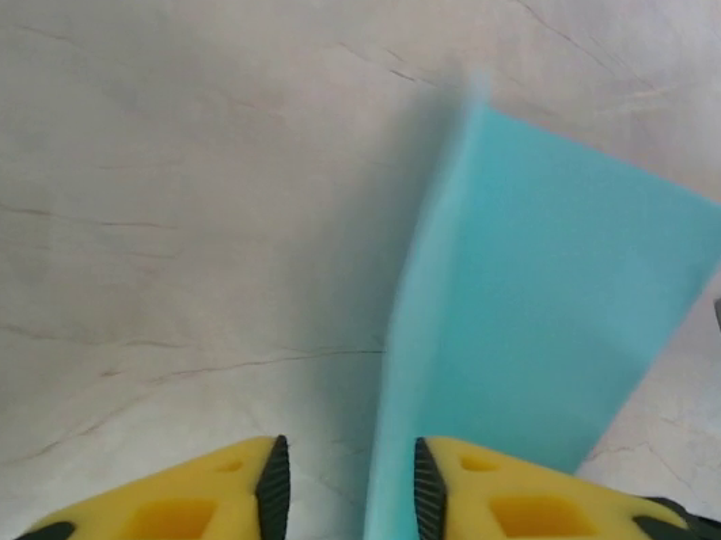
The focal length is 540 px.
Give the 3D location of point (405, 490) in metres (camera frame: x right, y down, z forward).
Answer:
(0.013, 0.066, 0.159)

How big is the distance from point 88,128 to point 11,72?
0.63 inches

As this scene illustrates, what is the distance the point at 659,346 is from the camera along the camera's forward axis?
257mm

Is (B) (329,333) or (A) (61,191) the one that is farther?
(B) (329,333)

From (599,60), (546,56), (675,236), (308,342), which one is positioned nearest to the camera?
(308,342)

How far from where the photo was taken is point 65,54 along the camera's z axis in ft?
0.34

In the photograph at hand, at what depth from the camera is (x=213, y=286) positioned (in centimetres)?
12.3

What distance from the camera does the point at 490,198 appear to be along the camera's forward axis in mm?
180

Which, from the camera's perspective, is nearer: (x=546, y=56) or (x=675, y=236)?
(x=546, y=56)

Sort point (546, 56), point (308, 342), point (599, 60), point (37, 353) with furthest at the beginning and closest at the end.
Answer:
point (599, 60)
point (546, 56)
point (308, 342)
point (37, 353)

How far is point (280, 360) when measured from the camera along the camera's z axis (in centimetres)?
13.5

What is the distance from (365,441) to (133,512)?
0.09m

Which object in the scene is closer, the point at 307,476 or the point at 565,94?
the point at 307,476

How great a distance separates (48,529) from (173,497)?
1.5 centimetres

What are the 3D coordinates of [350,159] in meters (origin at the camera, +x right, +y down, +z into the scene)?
(-0.003, -0.030, 0.145)

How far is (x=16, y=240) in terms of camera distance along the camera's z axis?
9.9cm

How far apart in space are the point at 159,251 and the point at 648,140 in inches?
8.67

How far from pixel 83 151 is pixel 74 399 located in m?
0.05

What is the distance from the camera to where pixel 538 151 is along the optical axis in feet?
0.63

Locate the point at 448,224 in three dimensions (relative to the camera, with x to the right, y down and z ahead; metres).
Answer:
(0.028, -0.014, 0.169)

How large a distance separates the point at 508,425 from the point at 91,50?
0.555 feet

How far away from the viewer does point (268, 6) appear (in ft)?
0.42

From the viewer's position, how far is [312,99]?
13.7cm
